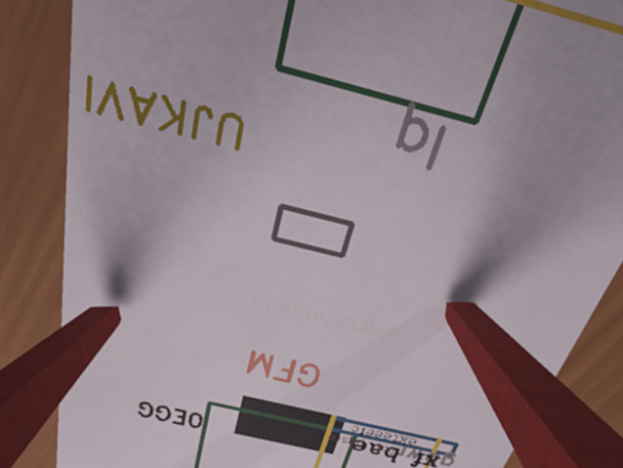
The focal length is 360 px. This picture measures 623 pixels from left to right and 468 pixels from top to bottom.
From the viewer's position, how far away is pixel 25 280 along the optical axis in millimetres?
134

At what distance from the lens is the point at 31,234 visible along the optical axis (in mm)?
128

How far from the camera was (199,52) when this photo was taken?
0.08m

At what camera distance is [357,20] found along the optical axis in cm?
7.7

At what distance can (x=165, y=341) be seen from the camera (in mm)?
103

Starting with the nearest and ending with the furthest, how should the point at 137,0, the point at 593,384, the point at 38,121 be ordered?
the point at 137,0 → the point at 38,121 → the point at 593,384

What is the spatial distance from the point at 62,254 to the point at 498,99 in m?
0.15

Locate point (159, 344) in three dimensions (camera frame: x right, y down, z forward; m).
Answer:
(-0.044, 0.032, 0.104)

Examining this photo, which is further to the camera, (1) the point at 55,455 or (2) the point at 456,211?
(1) the point at 55,455

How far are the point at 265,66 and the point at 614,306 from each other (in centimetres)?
14.7

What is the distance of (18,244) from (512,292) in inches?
6.42

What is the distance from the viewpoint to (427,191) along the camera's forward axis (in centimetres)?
8.8

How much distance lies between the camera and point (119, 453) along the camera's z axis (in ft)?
0.39

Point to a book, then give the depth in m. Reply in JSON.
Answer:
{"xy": [330, 220], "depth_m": 0.091}

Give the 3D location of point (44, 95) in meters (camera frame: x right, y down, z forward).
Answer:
(-0.084, -0.043, 0.113)

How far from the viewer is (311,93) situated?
0.267ft

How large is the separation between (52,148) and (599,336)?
206 millimetres

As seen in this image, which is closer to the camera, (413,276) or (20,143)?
(413,276)
